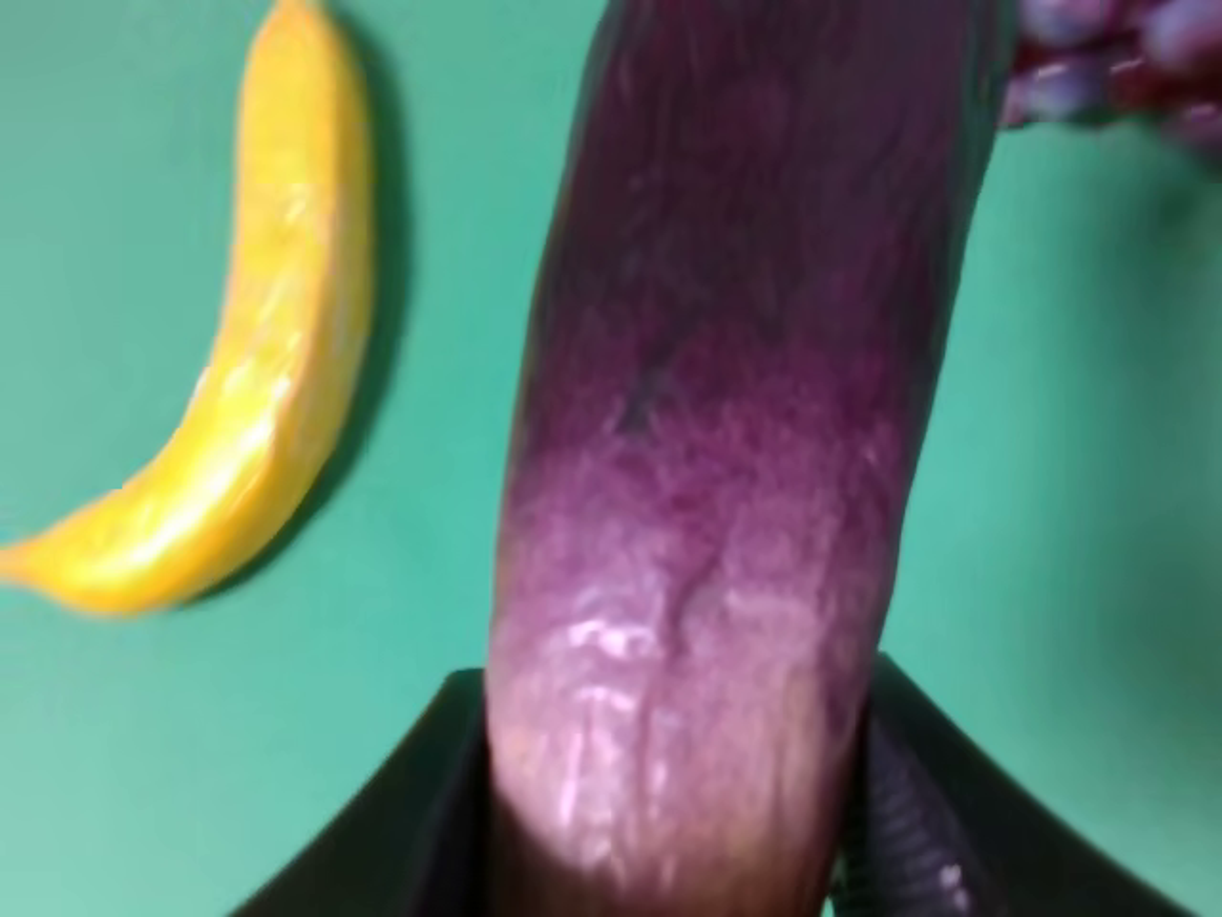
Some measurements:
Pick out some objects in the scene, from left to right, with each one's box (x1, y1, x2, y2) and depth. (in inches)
1. yellow banana: [0, 0, 372, 615], 11.8 in
2. purple grape bunch: [1002, 0, 1222, 164], 10.7 in

